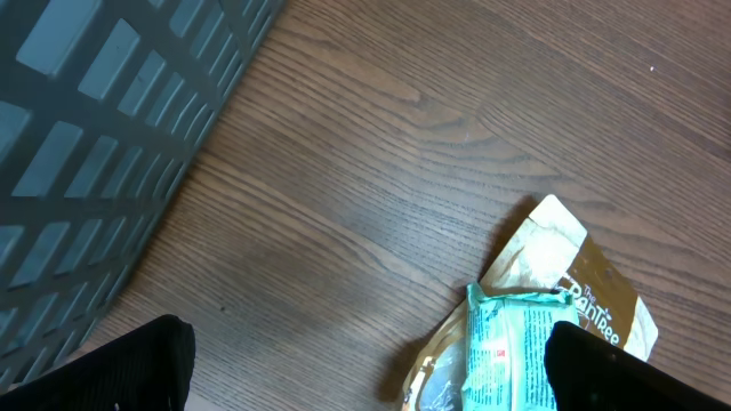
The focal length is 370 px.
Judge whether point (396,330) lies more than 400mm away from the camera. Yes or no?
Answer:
no
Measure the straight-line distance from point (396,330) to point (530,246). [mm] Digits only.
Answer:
118
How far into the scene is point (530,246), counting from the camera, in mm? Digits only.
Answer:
268
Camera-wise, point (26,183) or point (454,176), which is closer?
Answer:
point (26,183)
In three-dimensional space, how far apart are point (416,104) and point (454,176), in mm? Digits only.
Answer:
64
